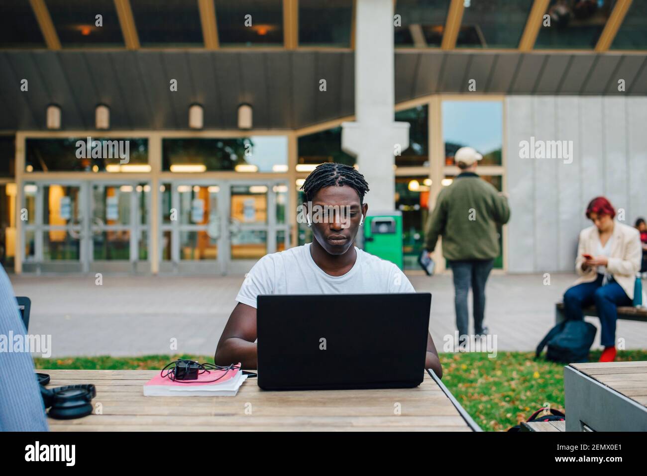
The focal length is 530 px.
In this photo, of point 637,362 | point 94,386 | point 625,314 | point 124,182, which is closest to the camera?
point 94,386

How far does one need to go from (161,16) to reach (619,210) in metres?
10.3

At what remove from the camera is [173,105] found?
12.0 metres

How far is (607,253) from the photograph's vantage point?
4.74m

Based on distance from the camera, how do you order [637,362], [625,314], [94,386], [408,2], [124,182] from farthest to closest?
1. [124,182]
2. [408,2]
3. [625,314]
4. [637,362]
5. [94,386]

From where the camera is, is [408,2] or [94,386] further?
[408,2]

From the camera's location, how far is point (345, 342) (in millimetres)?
1525

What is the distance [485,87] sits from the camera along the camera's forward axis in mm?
11844

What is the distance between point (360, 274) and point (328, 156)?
10583 mm

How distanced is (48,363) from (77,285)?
6.38 metres

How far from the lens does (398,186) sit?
12156mm

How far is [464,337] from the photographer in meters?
5.26

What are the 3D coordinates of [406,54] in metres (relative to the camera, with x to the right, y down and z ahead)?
(1.73, -3.82, 11.07)

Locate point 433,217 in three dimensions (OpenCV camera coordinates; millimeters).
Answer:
(1138, -217, 5500)

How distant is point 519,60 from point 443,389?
11.3 metres

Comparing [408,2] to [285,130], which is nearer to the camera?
[408,2]

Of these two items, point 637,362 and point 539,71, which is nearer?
point 637,362

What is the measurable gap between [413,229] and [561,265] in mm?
3444

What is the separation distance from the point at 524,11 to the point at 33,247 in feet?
40.2

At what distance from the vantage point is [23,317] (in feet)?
5.76

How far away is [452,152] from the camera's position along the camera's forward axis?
12.0 m

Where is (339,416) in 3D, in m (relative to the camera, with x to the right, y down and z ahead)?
(0.04, 0.48, 1.43)

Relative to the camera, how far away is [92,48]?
11.0 meters
